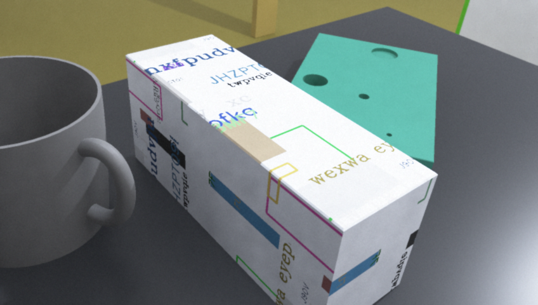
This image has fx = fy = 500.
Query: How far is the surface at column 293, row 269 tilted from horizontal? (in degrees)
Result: 90
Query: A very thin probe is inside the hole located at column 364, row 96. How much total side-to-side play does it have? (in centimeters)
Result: 0.9
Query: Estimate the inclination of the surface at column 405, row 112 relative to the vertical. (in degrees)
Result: 90
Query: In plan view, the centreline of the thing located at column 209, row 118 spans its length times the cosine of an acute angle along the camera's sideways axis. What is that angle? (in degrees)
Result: 50
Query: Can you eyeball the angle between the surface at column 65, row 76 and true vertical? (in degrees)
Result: 1
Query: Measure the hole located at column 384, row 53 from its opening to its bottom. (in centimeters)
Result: 0.3
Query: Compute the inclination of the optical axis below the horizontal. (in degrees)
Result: 36
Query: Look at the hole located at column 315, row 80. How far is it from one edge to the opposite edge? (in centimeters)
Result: 2.2
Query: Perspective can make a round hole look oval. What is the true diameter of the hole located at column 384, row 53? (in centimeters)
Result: 2.6
